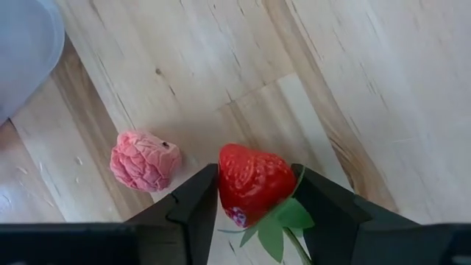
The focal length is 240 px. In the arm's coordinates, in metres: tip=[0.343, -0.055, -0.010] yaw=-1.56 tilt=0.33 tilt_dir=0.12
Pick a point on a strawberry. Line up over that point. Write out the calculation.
Strawberry: pixel (251, 183)
Where the gripper would land: (259, 176)
Gap right in the picture ≈ -0.004 m
Gap up in the picture ≈ 0.002 m
Picture right, in the arm's axes = (cos(yaw), sin(yaw)) = (cos(-1.56), sin(-1.56)) = (0.011, -1.000)
Picture up, in the arm's axes = (-sin(yaw), cos(yaw)) = (1.000, 0.011)
Move = gap right * picture right + gap up * picture up = -0.004 * (0.011, -1.000) + 0.002 * (1.000, 0.011) = (0.002, 0.004) m
New position = tip + move = (0.343, -0.055) + (0.002, 0.004) = (0.345, -0.051) m
Distance to move = sqrt(0.002^2 + 0.004^2) = 0.004 m
Already lined up (within 0.02 m)? 0.004 < 0.02, so yes
